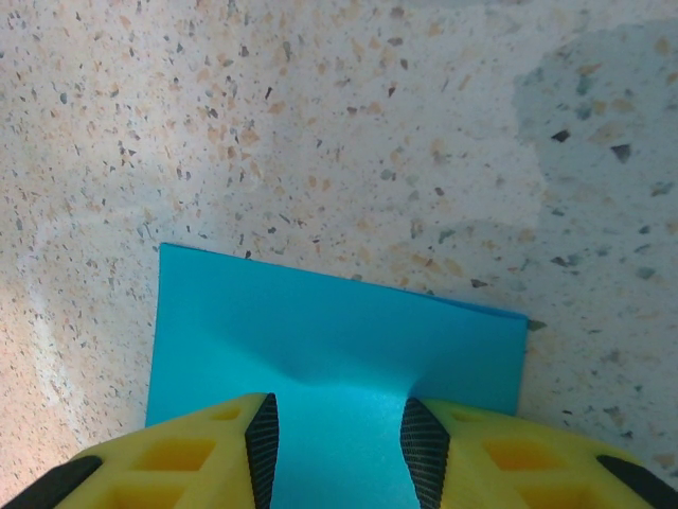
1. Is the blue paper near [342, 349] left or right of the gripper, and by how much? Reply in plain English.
Close to 0.1cm left.
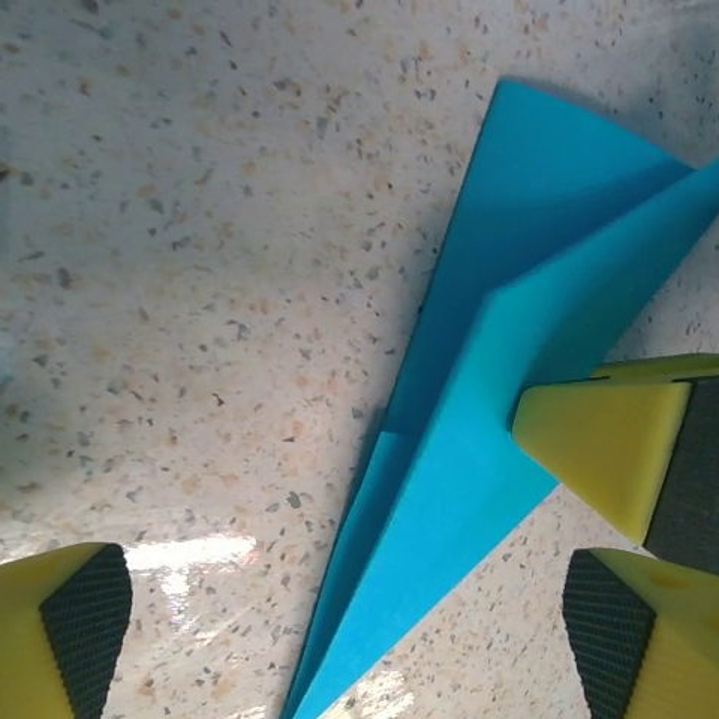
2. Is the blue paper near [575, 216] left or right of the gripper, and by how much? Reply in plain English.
Close to 6.5cm right.
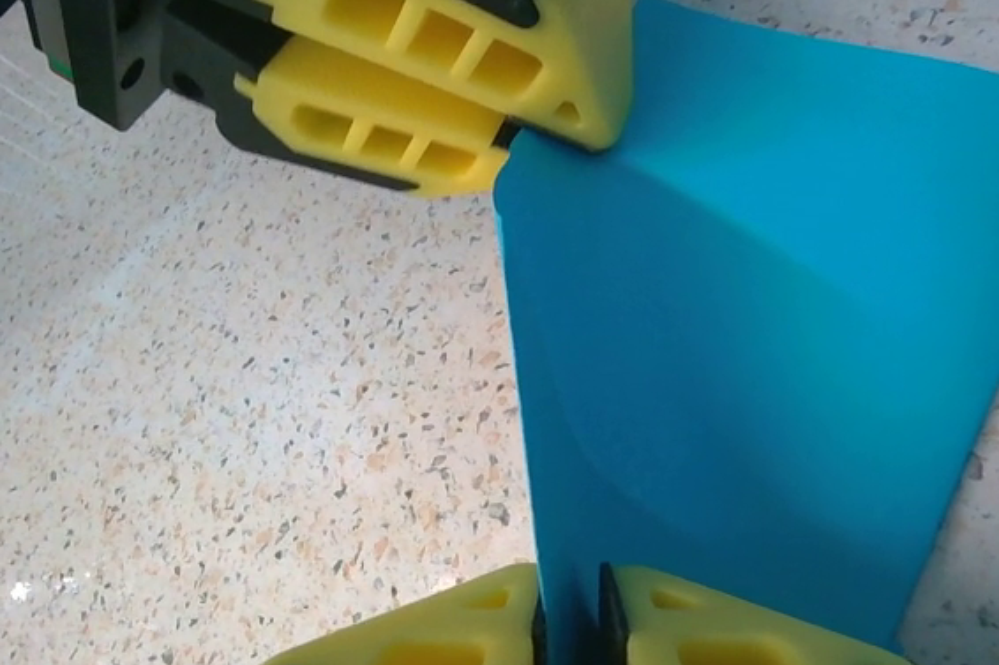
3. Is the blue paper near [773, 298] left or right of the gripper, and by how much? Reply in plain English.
Close to 3.6cm right.
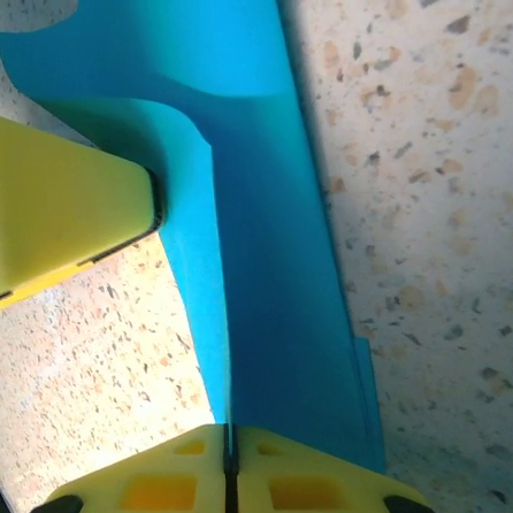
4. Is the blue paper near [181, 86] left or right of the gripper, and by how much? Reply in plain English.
Close to 1.1cm left.
